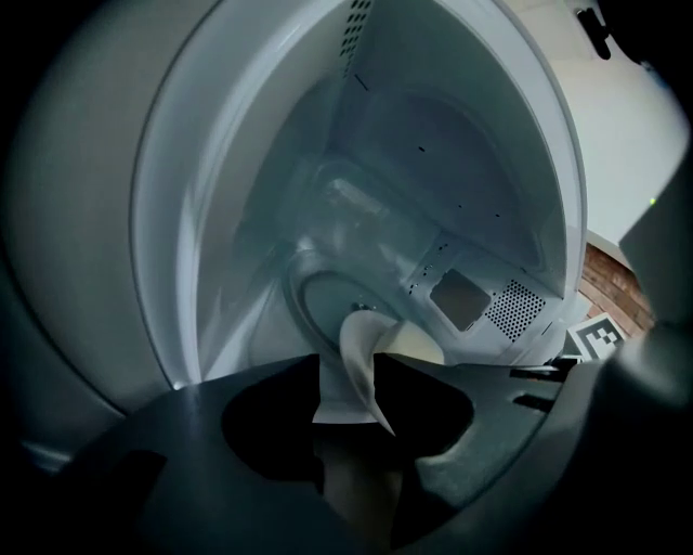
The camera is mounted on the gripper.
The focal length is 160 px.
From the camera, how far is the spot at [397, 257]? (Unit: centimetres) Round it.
~34 cm.
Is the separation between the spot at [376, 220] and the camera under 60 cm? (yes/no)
Yes.
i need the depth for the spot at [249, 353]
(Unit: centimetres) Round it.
~9 cm.
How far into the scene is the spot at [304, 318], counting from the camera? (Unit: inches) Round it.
~6 in.
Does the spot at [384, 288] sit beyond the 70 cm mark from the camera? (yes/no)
No.
